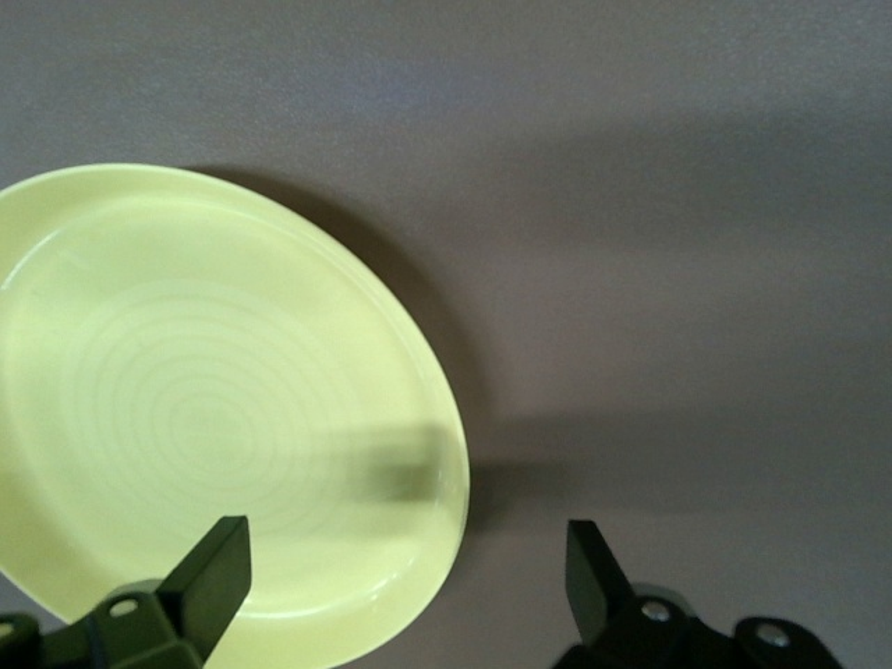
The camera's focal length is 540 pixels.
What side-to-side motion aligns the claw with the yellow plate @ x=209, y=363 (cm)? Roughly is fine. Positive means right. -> -7
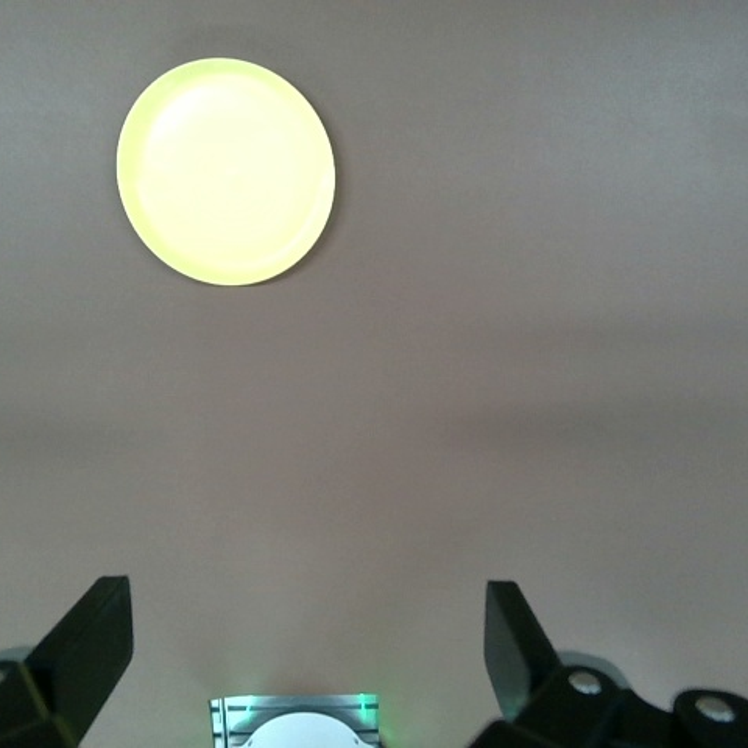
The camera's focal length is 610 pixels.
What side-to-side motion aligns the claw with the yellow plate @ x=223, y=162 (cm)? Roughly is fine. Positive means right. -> -10
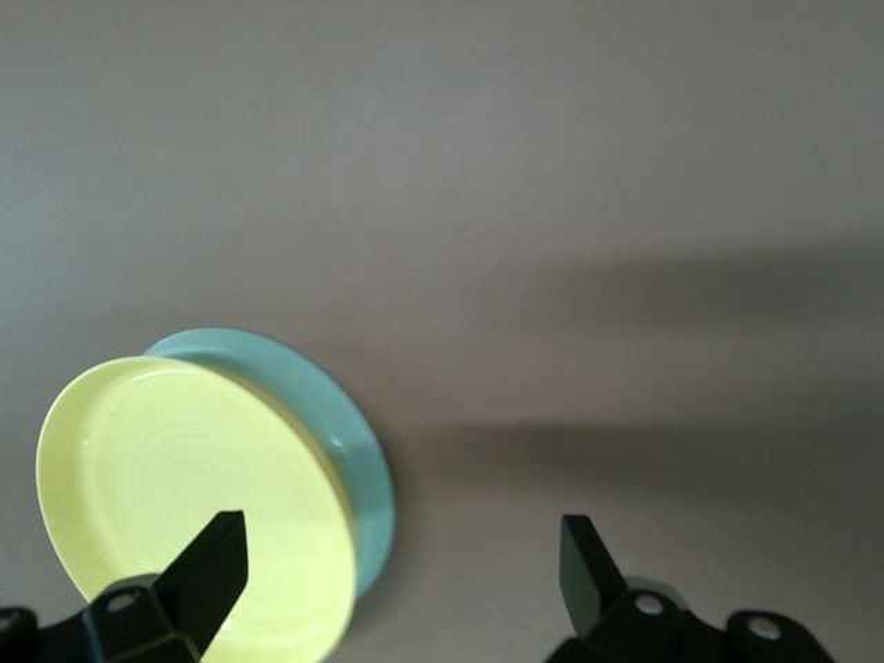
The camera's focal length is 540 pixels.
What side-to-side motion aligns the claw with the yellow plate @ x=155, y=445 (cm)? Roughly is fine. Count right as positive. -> -14
